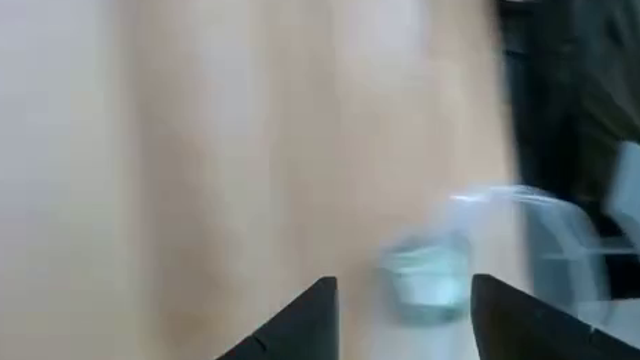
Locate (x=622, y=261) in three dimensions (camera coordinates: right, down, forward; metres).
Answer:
(0.489, 0.130, 0.668)

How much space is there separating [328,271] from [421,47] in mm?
116

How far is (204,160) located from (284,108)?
0.121 ft

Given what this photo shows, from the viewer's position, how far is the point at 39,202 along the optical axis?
0.125 metres

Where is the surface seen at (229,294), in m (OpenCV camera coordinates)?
(-0.030, 0.038, 0.148)

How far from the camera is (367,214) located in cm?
18.3

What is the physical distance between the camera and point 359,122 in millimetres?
187

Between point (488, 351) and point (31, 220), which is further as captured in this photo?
point (31, 220)

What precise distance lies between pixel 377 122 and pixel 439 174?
1.66 inches

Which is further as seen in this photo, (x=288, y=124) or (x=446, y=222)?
(x=446, y=222)

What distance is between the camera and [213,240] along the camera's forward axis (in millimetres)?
148

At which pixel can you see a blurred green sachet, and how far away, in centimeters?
(424,279), 19.5 centimeters

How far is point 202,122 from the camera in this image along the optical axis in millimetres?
152

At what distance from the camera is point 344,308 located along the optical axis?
170 mm

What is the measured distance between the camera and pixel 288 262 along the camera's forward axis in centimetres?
16.1

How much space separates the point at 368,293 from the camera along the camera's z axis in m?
0.178

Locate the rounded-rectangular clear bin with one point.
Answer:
(537, 228)

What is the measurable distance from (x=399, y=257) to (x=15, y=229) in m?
0.133

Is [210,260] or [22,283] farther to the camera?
[210,260]
